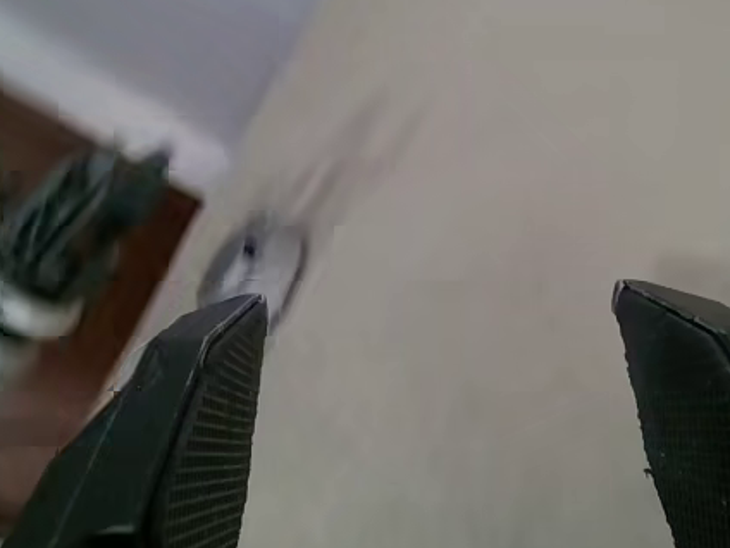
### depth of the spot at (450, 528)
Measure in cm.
Approximately 21.2 cm.

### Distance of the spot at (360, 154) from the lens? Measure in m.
0.435 m or so.

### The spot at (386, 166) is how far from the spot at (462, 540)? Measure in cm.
Approximately 23.6 cm.

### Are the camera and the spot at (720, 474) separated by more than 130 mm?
no

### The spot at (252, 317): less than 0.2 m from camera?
yes

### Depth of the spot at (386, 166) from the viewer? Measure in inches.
Depth: 15.5 in.

